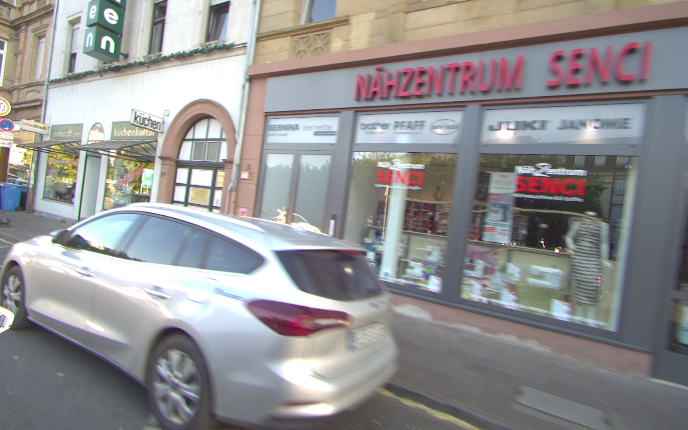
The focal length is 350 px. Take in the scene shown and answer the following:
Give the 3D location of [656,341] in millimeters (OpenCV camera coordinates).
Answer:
(3931, 1424, 4476)

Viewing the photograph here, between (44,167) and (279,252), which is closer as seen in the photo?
(279,252)

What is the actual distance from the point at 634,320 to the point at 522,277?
1.95 metres

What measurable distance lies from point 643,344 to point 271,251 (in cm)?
501

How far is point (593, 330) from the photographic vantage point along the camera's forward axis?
4.84m

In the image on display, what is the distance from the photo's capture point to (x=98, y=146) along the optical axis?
1081 cm

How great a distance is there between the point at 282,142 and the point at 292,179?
1081mm

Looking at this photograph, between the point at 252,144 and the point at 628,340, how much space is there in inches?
302

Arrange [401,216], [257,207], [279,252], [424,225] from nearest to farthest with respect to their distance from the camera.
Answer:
[279,252] → [401,216] → [257,207] → [424,225]

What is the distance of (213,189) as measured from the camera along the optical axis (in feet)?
30.3

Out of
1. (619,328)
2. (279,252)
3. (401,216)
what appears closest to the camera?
(279,252)

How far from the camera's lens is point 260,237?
2.49 metres

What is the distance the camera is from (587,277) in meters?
5.23

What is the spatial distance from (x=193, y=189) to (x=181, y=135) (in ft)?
5.21

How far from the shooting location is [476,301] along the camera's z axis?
238 inches

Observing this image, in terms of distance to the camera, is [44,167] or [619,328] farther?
[44,167]

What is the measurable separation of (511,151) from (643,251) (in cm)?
212

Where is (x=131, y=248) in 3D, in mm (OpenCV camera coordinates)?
(-1780, 189, 2944)

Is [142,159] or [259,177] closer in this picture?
[259,177]

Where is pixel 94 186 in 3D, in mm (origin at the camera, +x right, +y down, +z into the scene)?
(-9135, -1332, 12866)

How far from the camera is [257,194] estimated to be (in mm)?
8213

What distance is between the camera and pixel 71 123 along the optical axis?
43.4ft

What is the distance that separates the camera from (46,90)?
568 inches
